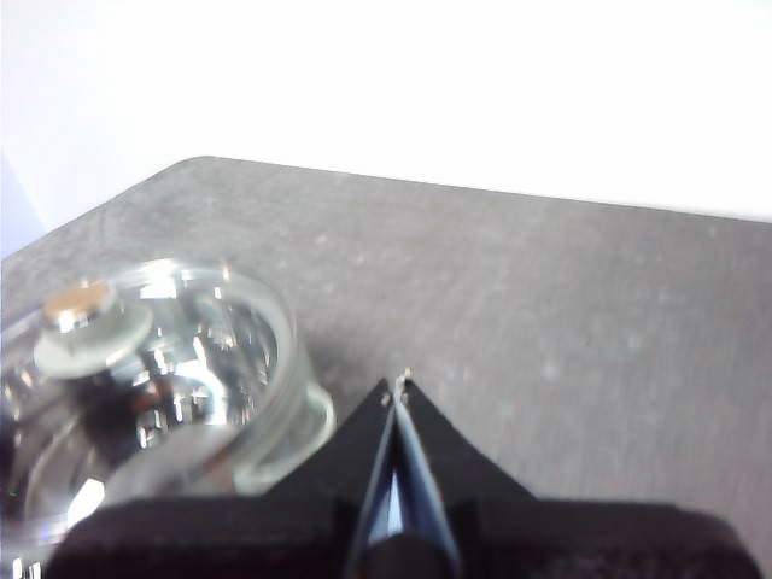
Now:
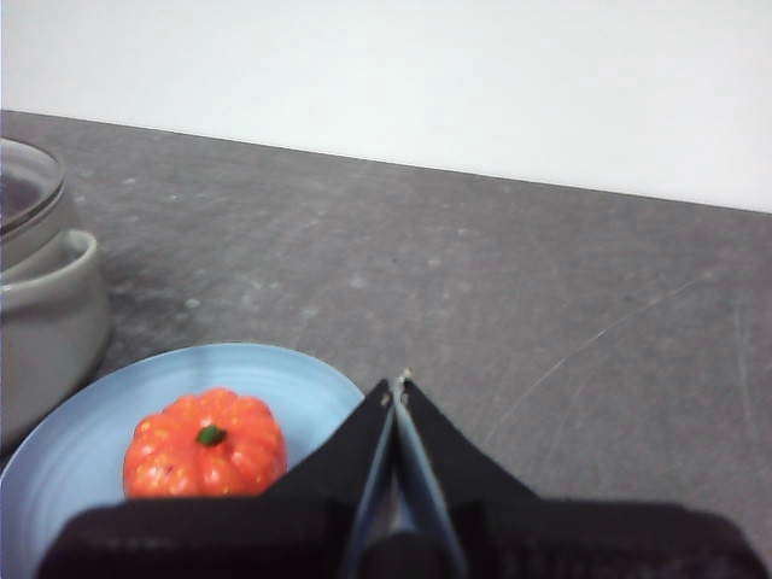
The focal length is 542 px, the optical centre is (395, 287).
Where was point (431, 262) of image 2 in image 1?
[630, 343]
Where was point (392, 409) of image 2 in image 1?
on the gripper
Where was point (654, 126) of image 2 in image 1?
out of view
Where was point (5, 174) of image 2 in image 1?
[241, 305]
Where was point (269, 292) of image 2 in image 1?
[463, 384]
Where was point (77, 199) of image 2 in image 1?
[279, 265]
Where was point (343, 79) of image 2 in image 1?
[520, 116]
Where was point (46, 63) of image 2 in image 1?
[239, 114]
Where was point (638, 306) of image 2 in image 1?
out of view
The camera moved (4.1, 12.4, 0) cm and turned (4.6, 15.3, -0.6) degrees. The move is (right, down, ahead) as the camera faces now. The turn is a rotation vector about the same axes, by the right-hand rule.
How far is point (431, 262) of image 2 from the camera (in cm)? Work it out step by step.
Same point in image 1: (630, 343)
Lens distortion: small
Without the rotation = (630, 343) rotated by (-4.6, -15.3, 0.6) degrees = (473, 383)
Parallax in y = 383 - 262 = 121 px
Pixels from centre = 383 - 287 = 96 px
Depth = (focal length * move down - pixels from centre * move ahead) / parallax = (542 * 12.4 - 96 * 0) / 121 = (6720.8 - 0) / 121 = 6720.8 / 121 = 55.5 cm
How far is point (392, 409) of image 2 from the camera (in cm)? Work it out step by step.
Same point in image 1: it moves with the camera, so can't triangulate
Estimated depth ~ 10.9 cm
